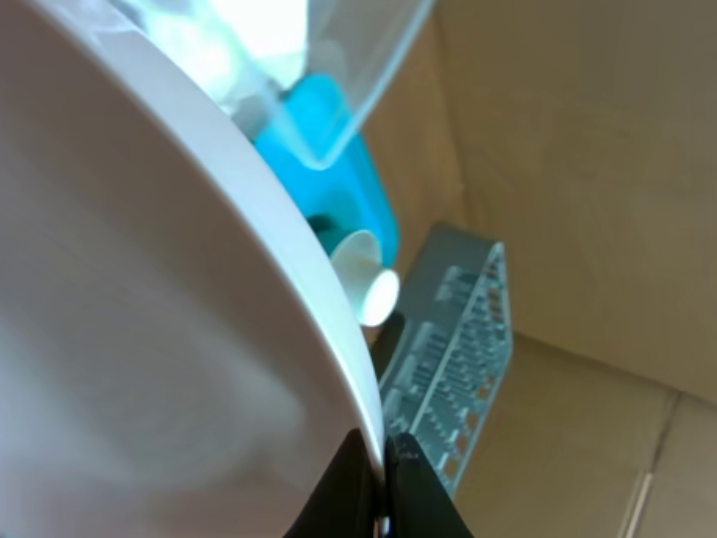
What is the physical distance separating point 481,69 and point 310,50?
29.3 cm

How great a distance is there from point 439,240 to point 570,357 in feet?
2.23

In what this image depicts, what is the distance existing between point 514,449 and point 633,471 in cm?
26.6

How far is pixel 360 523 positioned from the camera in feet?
0.20

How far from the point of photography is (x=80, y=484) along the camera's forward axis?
160 mm

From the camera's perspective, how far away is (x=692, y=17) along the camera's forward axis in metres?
0.44

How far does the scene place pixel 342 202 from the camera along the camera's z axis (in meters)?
0.54

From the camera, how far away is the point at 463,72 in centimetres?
64.1

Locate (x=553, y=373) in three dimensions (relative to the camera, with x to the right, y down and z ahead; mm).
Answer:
(491, 261, 1248)

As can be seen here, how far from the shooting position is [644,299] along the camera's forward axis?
86.3cm

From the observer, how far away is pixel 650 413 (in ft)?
3.80

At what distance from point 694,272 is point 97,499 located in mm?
822

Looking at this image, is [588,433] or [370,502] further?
[588,433]

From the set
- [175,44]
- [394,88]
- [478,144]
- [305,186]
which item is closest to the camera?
[175,44]

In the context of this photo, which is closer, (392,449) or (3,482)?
(392,449)

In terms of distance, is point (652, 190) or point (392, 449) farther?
point (652, 190)

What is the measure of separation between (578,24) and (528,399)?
3.119 feet

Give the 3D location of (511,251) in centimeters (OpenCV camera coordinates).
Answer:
(29.0, -3.4, 94.9)

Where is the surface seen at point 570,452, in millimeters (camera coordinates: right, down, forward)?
(502, 434, 1167)

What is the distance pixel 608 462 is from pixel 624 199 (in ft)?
2.44

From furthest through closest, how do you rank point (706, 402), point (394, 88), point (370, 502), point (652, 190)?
point (706, 402)
point (652, 190)
point (394, 88)
point (370, 502)

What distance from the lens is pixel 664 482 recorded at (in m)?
1.10

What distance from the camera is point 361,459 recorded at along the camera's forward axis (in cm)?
7.8
